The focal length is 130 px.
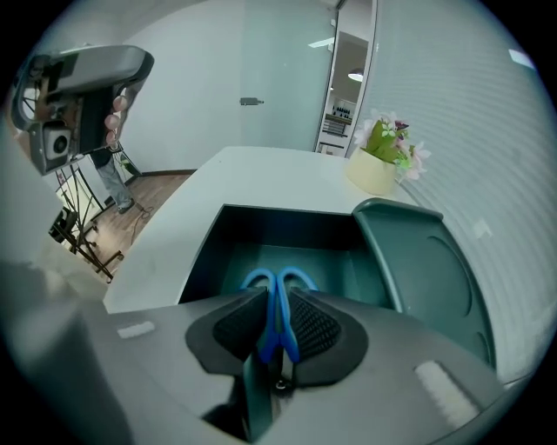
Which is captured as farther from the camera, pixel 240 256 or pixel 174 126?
pixel 174 126

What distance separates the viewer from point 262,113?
1.190 m

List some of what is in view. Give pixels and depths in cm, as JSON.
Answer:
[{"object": "dark green box", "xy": [205, 252], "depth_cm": 9.6}]

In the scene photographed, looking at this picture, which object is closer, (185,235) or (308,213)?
(308,213)

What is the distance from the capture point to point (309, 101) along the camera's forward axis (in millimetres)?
1152

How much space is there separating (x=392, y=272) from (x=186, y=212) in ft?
0.858

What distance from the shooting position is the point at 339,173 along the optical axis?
33.9cm

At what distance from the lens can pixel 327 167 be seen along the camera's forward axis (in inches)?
14.22

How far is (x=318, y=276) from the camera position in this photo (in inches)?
5.20

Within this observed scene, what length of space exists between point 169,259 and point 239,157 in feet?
1.072

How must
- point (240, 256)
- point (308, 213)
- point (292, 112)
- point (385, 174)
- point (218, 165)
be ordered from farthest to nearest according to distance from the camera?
point (292, 112), point (218, 165), point (385, 174), point (240, 256), point (308, 213)

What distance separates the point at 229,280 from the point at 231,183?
19.0cm

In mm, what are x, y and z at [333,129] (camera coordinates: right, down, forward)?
(748, -1288, 1514)

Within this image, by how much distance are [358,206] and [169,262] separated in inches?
8.46

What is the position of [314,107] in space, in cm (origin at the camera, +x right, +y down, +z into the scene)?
(40.7, -133.5, 121.0)

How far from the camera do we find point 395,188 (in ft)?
1.095

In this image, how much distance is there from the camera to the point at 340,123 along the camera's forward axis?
1458mm

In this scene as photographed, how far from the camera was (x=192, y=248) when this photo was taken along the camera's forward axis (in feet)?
0.481
